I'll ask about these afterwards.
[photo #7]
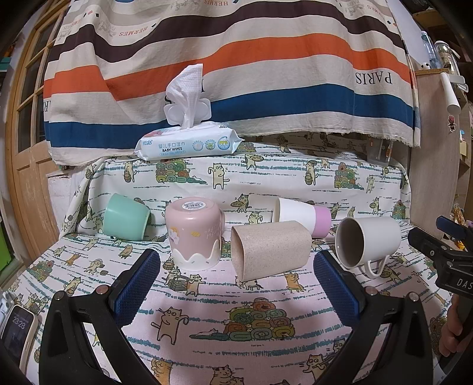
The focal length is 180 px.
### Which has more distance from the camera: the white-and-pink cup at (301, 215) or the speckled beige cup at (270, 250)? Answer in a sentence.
Of the two, the speckled beige cup at (270, 250) and the white-and-pink cup at (301, 215), the farther is the white-and-pink cup.

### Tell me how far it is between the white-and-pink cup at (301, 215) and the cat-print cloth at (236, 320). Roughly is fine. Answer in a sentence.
The vector from the white-and-pink cup at (301, 215) to the cat-print cloth at (236, 320) has a length of 0.21 m.

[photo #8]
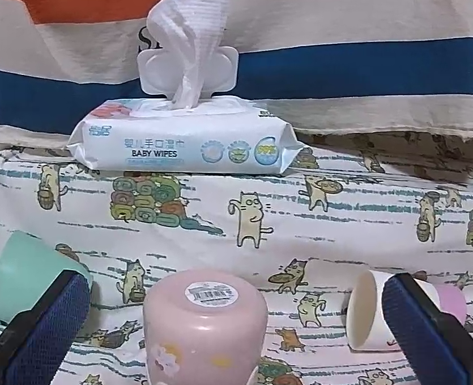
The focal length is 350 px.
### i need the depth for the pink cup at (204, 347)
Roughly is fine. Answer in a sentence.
The pink cup at (204, 347) has a depth from the camera of 0.19 m.

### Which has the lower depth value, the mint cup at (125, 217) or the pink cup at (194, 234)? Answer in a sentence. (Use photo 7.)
Measured from the camera, the closer of the mint cup at (125, 217) and the pink cup at (194, 234) is the pink cup.

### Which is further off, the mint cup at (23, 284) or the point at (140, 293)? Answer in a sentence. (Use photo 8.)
Given the mint cup at (23, 284) and the point at (140, 293), the farther one from the lens is the point at (140, 293).

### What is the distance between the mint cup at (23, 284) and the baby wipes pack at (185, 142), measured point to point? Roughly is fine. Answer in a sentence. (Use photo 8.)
A string stretched from the mint cup at (23, 284) to the baby wipes pack at (185, 142) would measure 0.19 m.

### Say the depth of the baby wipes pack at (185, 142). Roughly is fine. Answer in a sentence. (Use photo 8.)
Measured from the camera, the baby wipes pack at (185, 142) is 0.30 m away.

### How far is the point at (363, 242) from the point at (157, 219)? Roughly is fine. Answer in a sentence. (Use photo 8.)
A straight line from the point at (363, 242) to the point at (157, 219) would be 0.20 m long.

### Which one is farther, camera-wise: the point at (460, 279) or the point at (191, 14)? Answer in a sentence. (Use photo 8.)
Of the point at (460, 279) and the point at (191, 14), the one with the larger depth is the point at (460, 279).

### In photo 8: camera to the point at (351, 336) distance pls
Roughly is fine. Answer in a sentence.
The point at (351, 336) is at a depth of 0.31 m.

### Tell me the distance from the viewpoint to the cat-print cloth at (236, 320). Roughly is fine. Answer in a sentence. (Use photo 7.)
The picture puts the cat-print cloth at (236, 320) at a depth of 0.17 m.

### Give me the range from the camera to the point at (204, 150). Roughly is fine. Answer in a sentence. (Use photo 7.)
The point at (204, 150) lies at roughly 0.34 m from the camera.

